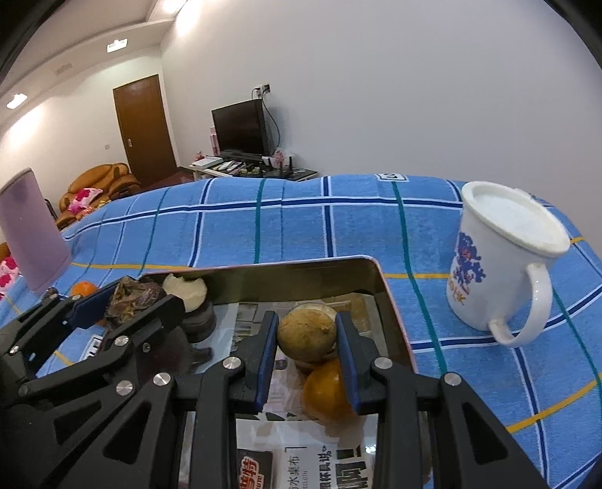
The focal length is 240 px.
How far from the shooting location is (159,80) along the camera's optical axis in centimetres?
291.8

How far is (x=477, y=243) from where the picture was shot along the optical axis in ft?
0.404

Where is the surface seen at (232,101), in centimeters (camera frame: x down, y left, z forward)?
(-134.3, 64.1, 184.7)

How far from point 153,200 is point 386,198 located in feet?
1.043

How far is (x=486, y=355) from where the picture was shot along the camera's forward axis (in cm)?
12.3

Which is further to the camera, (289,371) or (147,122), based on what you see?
(147,122)

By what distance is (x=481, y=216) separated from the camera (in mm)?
113

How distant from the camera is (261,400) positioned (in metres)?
0.067

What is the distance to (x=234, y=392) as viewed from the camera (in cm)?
6.5

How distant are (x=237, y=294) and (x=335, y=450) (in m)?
0.139

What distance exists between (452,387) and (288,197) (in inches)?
9.04

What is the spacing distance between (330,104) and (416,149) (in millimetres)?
567

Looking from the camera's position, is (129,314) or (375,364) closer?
(375,364)

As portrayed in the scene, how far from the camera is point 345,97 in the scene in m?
1.106

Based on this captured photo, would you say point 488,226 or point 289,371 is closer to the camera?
point 488,226

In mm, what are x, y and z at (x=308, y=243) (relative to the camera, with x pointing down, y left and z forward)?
(-1, -7, 239)

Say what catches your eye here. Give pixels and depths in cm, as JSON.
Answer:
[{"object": "orange", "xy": [326, 392], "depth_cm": 10.3}, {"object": "white mug", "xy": [500, 262], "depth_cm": 10.8}, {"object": "small round brown fruit", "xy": [307, 331], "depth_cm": 10.3}, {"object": "cut-open mangosteen", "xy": [191, 296], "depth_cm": 15.9}]

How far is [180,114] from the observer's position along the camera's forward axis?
293.8 cm
